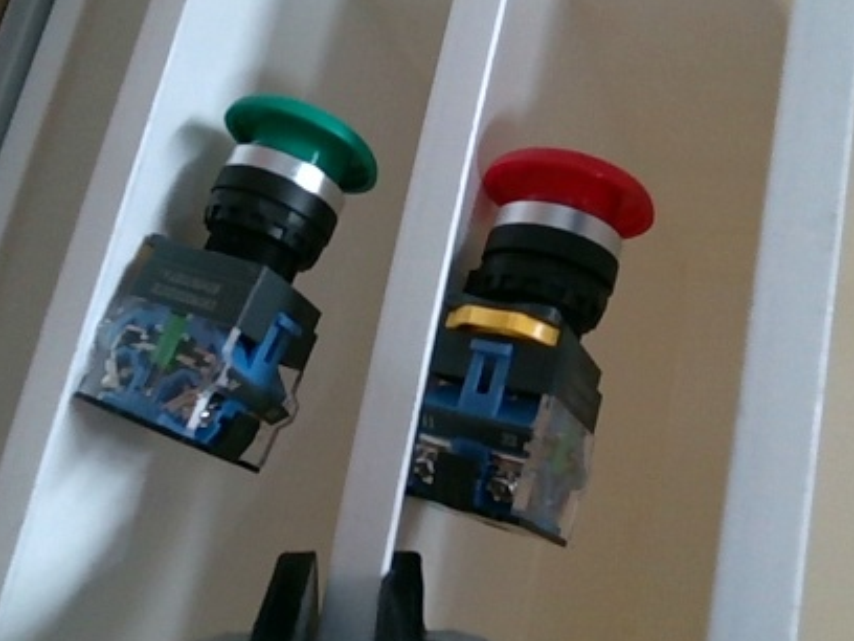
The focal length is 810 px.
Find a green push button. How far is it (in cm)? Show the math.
Position in the image: (289, 126)
Edges: (235, 104), (375, 170)
Apparent span = √((375 - 235)² + (170 - 104)²) = 155 px
True span ≈ 3.4 cm
Depth = focal length × true span / apparent span = 810 × 3.4 / 155 = 17.8 cm
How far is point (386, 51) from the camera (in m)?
0.239
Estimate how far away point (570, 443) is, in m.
0.164
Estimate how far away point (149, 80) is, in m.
0.175
